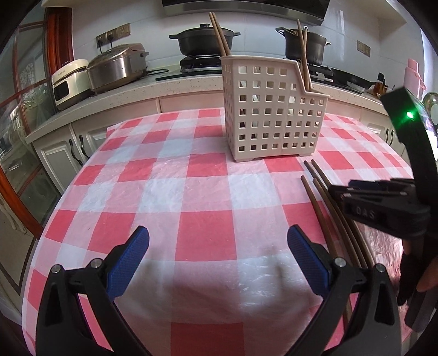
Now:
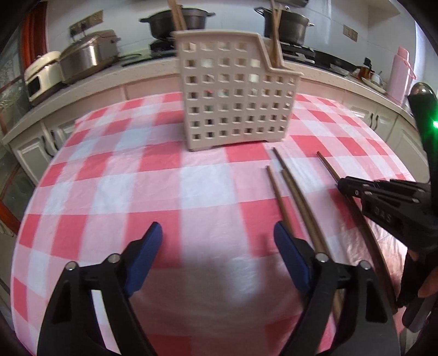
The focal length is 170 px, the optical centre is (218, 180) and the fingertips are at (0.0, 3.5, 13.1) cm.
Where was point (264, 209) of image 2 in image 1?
[302, 211]
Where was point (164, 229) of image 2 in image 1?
[217, 227]
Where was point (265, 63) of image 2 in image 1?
[301, 87]
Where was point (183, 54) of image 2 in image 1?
[236, 75]
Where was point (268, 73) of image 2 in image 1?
[303, 96]
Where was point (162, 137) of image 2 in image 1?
[204, 148]
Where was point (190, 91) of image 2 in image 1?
[240, 108]
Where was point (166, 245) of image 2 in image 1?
[220, 240]
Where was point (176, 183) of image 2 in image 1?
[225, 188]
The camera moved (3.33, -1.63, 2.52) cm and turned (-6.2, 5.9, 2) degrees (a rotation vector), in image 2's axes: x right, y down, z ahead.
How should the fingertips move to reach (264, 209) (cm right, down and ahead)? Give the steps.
Same point in image 1: (302, 211)
Lens distortion: significant, but it mostly cancels in the depth
Corrected for the turn = (302, 211) rotated by (6.2, -5.9, -2) degrees = (281, 189)
Shift in y = 189 - 209 = -20 px
Pixels from centre = 189 - 180 = 9 px
Depth = (focal length * move down - pixels from centre * move ahead) / shift = (170 * (-1.63) - 9 * 2.52) / (-20) = (-277.1 - 22.68) / (-20) = -299.78 / (-20) = 15.0 cm
Right of the camera ≈ 4.2 cm
Down from the camera ≈ 2.7 cm
From the fingertips = (right, down, depth) - fingertips = (4.2, 2.7, 15.0) - (0.0, 3.5, 13.1) = (4.2, -0.8, 1.9) cm
Would closing now pinch that exact spot? no
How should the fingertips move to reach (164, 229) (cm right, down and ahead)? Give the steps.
Same point in image 1: (217, 227)
Lens distortion: too large to triangulate
Estimated depth ≈ 14.5 cm
Right of the camera ≈ -5.0 cm
Down from the camera ≈ 4.5 cm
From the fingertips = (right, down, depth) - fingertips = (-5.0, 4.5, 14.5) - (0.0, 3.5, 13.1) = (-5.0, 1.0, 1.4) cm
Would closing now pinch that exact spot? maybe
